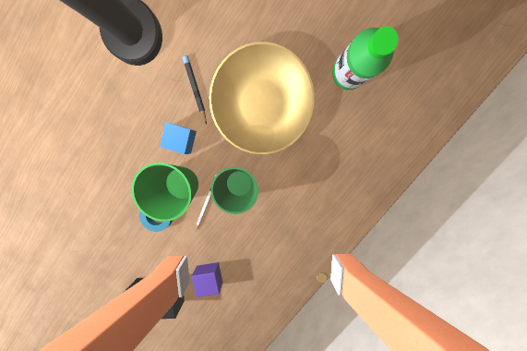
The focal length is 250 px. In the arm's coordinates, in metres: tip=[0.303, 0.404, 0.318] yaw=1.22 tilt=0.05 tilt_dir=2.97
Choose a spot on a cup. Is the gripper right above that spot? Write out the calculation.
Cup: at (234, 190)
Where the gripper would land: (260, 186)
Error right in the image ≈ -0.047 m
Error up in the image ≈ -0.008 m
Image right, in the arm's axes = (cos(yaw), sin(yaw)) = (cos(1.22), sin(1.22)) = (0.344, 0.939)
Image up, in the arm's axes = (-sin(yaw), cos(yaw)) = (-0.939, 0.344)
Move = error right × image right + error up × image up = -0.047 × (0.344, 0.939) + (-0.008) × (-0.939, 0.344) = (-0.009, -0.047) m
Goal = tip + move = (0.303, 0.404) + (-0.009, -0.047) = (0.294, 0.357) m
Length of the move = √((-0.009)² + (-0.047)²) = 0.048 m
Lined up (within 0.02 m)? 0.048 ≥ 0.02, so no
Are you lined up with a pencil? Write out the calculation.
Pencil: at (204, 209)
Where the gripper would land: (260, 186)
Error right in the image ≈ -0.103 m
Error up in the image ≈ -0.041 m
Image right, in the arm's axes = (cos(yaw), sin(yaw)) = (cos(1.22), sin(1.22)) = (0.344, 0.939)
Image up, in the arm's axes = (-sin(yaw), cos(yaw)) = (-0.939, 0.344)
Move = error right × image right + error up × image up = -0.103 × (0.344, 0.939) + (-0.041) × (-0.939, 0.344) = (0.003, -0.111) m
Goal = tip + move = (0.303, 0.404) + (0.003, -0.111) = (0.306, 0.293) m
Length of the move = √(0.003² + (-0.111)²) = 0.111 m
Lined up (within 0.02 m)? 0.111 ≥ 0.02, so no
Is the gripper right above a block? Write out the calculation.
Block: at (177, 139)
Where the gripper would land: (260, 186)
Error right in the image ≈ -0.131 m
Error up in the image ≈ 0.082 m
Image right, in the arm's axes = (cos(yaw), sin(yaw)) = (cos(1.22), sin(1.22)) = (0.344, 0.939)
Image up, in the arm's axes = (-sin(yaw), cos(yaw)) = (-0.939, 0.344)
Move = error right × image right + error up × image up = -0.131 × (0.344, 0.939) + 0.082 × (-0.939, 0.344) = (-0.122, -0.095) m
Goal = tip + move = (0.303, 0.404) + (-0.122, -0.095) = (0.181, 0.309) m
Length of the move = √((-0.122)² + (-0.095)²) = 0.155 m
Lined up (within 0.02 m)? 0.155 ≥ 0.02, so no
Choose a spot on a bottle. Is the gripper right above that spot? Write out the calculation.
Bottle: at (365, 57)
Where the gripper would land: (260, 186)
Error right in the image ≈ 0.133 m
Error up in the image ≈ 0.178 m
Image right, in the arm's axes = (cos(yaw), sin(yaw)) = (cos(1.22), sin(1.22)) = (0.344, 0.939)
Image up, in the arm's axes = (-sin(yaw), cos(yaw)) = (-0.939, 0.344)
Move = error right × image right + error up × image up = 0.133 × (0.344, 0.939) + 0.178 × (-0.939, 0.344) = (-0.121, 0.186) m
Goal = tip + move = (0.303, 0.404) + (-0.121, 0.186) = (0.182, 0.590) m
Length of the move = √((-0.121)² + 0.186²) = 0.222 m
Lined up (within 0.02 m)? 0.222 ≥ 0.02, so no
